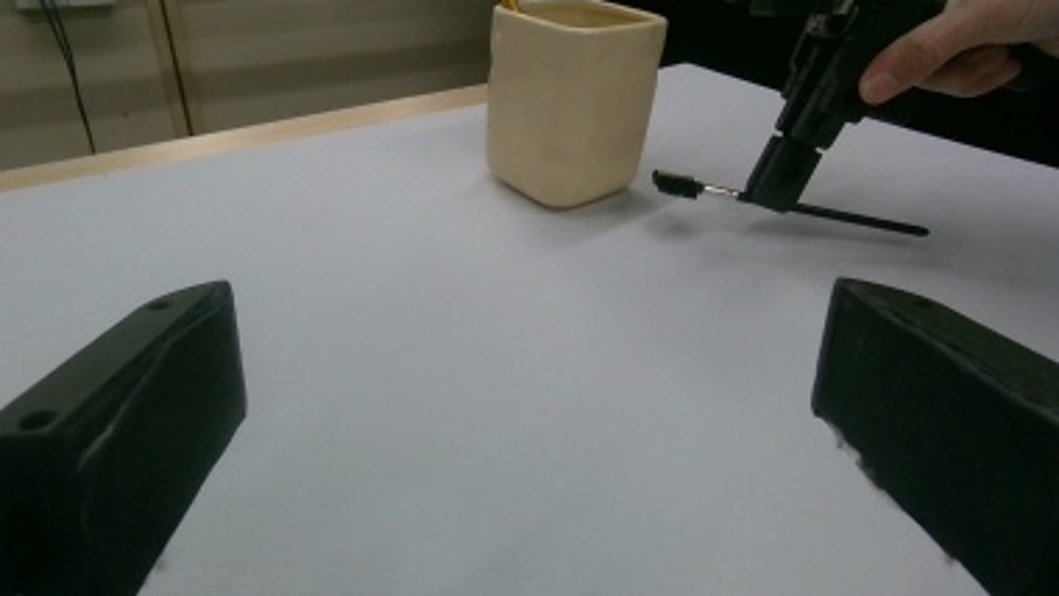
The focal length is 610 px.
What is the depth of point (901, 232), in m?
0.36
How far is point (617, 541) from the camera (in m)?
0.19
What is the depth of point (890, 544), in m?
0.19
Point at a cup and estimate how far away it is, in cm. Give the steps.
Location: (575, 101)
Endpoints: (487, 98), (649, 107)
Size in pixels = √((649 - 487)² + (107 - 98)²) = 162 px
Real size ≈ 9.7 cm
Depth = focal length × real size / size in pixels = 610 × 9.7 / 162 = 36.5 cm
